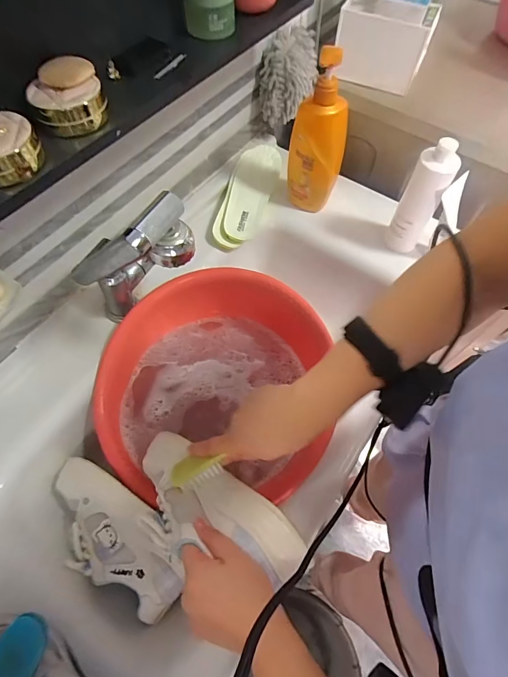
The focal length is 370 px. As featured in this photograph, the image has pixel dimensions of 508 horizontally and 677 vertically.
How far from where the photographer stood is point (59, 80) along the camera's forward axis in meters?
0.36

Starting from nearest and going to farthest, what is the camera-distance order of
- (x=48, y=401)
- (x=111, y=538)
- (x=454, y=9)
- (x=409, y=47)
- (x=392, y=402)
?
1. (x=392, y=402)
2. (x=111, y=538)
3. (x=48, y=401)
4. (x=409, y=47)
5. (x=454, y=9)

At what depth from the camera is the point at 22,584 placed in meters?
0.44

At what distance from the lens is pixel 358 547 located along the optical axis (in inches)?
46.44

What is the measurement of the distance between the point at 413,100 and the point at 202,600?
32.83 inches

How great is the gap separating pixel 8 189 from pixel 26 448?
372 mm

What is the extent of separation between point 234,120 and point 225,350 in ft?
1.46

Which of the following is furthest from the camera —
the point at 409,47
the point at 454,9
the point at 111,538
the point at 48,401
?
the point at 454,9

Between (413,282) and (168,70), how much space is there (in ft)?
1.24

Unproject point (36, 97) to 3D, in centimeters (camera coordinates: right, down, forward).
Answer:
(-21.2, -23.5, 36.1)

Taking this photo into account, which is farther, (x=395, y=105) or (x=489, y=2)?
(x=489, y=2)

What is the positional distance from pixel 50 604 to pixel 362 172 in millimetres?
865

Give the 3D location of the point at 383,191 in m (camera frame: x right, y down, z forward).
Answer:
(0.268, -0.304, 0.767)

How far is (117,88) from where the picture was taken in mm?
436

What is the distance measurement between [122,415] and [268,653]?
0.39 metres

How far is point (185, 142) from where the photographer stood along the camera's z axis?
2.063ft

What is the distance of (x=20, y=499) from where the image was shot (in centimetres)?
51.9

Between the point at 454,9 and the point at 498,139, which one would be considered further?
the point at 454,9

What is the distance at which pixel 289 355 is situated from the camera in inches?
25.00

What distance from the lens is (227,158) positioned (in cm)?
75.3

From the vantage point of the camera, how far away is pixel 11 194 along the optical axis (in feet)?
1.16

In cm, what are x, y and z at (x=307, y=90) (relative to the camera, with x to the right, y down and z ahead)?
(10.3, -47.8, 71.4)

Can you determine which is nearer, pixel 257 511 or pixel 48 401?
pixel 257 511
